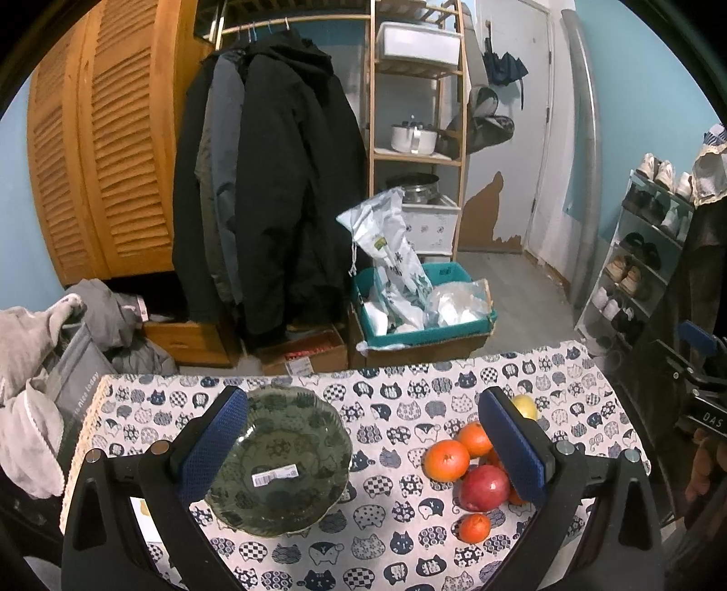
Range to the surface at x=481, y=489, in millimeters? 285 millimeters
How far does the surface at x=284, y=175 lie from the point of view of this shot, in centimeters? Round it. 53 centimeters
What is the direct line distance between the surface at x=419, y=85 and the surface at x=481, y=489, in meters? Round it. 1.22 meters
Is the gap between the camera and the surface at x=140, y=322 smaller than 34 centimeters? no
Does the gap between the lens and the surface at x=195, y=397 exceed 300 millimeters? yes
